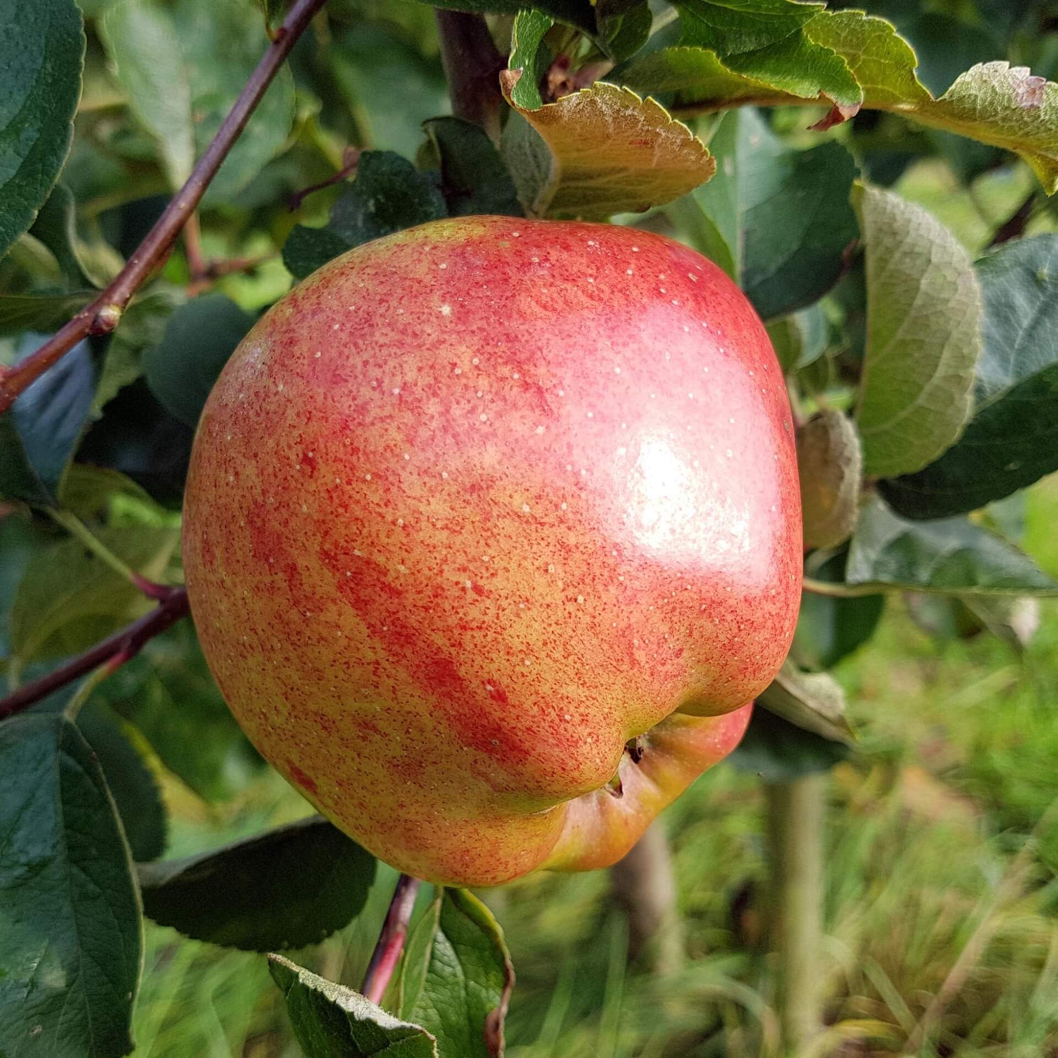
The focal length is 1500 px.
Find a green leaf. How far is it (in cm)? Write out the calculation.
Position in the image: (914, 335)
Endpoints: (908, 202), (916, 469)
Size in pixels = √((916 − 908)² + (469 − 202)²) = 267 px
Physical size ≈ 4.0 cm
Depth = focal length × physical size ÷ size in pixels = 1500 × 4.0 ÷ 267 = 22.5 cm
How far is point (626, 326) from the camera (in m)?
0.180
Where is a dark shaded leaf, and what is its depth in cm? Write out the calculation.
Position in the image: (264, 888)
Endpoints: (145, 905), (373, 873)
Size in pixels = √((373 − 145)² + (905 − 873)²) = 230 px
Physical size ≈ 3.5 cm
Depth = focal length × physical size ÷ size in pixels = 1500 × 3.5 ÷ 230 = 22.8 cm
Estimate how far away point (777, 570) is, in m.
0.184
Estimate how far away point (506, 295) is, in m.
0.178
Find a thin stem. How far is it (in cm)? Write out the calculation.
Position in the image: (390, 939)
Endpoints: (370, 1000), (410, 877)
Size in pixels = √((410 − 370)² + (1000 − 877)²) = 129 px
Physical size ≈ 1.8 cm
Depth = focal length × physical size ÷ size in pixels = 1500 × 1.8 ÷ 129 = 20.9 cm
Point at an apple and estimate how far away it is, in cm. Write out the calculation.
Position in the image: (495, 540)
Endpoints: (416, 873), (575, 227)
Size in pixels = √((575 − 416)² + (873 − 227)²) = 665 px
Physical size ≈ 7.9 cm
Depth = focal length × physical size ÷ size in pixels = 1500 × 7.9 ÷ 665 = 17.8 cm
